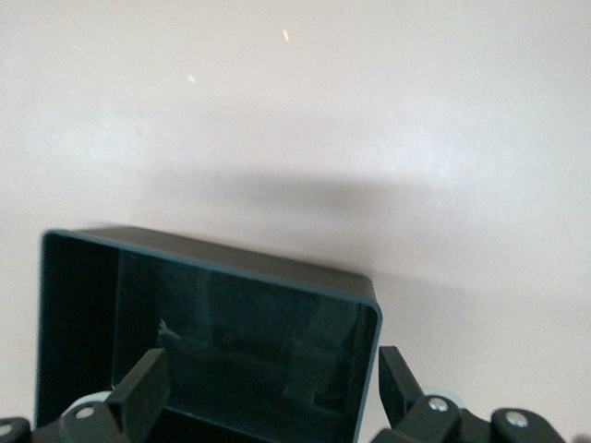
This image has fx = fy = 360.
Query: How far away does pixel x=439, y=20 sit from the point where this was shot?
A: 1332 mm B: 332 mm C: 665 mm D: 165 mm
Result: B
Query: the depth at pixel x=170, y=119?
A: 408 mm B: 247 mm
Result: A
Query: Is pixel x=35, y=257 less than 710 mm out from the lens?
A: No B: Yes
Result: B
